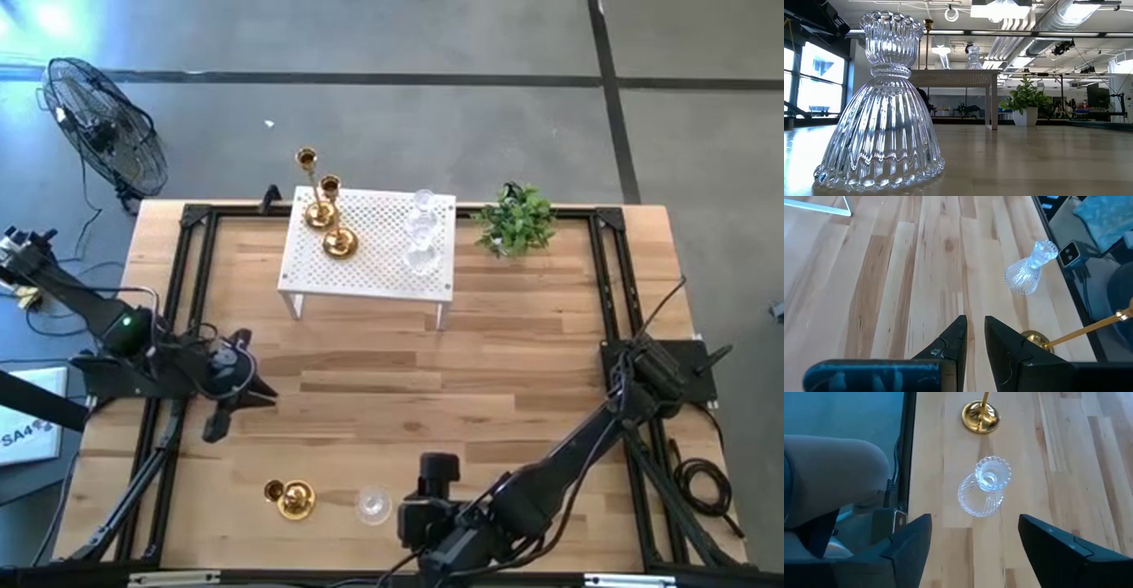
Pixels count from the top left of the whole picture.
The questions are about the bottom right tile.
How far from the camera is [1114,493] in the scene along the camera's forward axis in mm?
290

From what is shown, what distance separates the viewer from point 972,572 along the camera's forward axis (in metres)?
0.245

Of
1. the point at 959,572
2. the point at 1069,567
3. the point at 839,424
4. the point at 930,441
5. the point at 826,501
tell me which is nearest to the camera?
the point at 1069,567

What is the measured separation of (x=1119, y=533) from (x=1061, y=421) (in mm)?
210

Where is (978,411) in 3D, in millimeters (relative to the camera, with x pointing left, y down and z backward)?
(-27, -135, -300)

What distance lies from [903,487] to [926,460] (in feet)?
0.185

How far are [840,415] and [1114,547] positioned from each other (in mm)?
1520

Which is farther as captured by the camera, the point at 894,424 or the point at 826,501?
the point at 826,501

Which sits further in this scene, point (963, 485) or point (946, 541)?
point (963, 485)

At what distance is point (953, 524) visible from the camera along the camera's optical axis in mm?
261

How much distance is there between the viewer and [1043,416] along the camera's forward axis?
1.064 feet

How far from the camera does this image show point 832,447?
48.2cm

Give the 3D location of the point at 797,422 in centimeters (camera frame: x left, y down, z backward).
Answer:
(108.8, -45.5, -116.0)

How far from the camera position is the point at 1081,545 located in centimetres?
6.7

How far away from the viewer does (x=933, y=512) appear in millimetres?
264

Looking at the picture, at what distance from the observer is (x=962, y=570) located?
0.802 feet

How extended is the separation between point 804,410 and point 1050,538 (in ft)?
5.483
